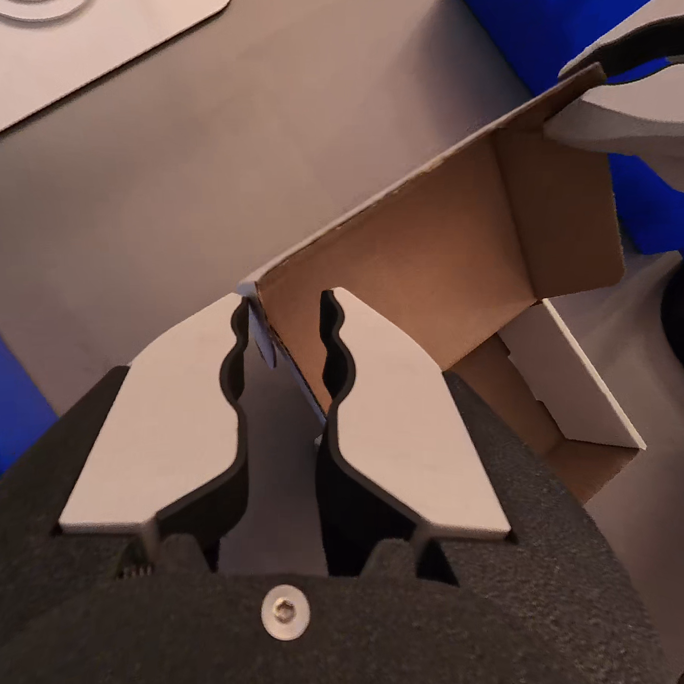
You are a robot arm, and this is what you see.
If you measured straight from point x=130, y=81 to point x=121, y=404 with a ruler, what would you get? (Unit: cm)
26.5 cm
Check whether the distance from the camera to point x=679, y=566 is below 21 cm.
no
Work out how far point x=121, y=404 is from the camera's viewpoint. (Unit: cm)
7.8 cm
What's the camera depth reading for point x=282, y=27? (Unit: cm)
27.9 cm
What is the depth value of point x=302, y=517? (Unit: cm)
25.7 cm
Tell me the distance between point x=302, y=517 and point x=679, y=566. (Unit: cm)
27.5 cm
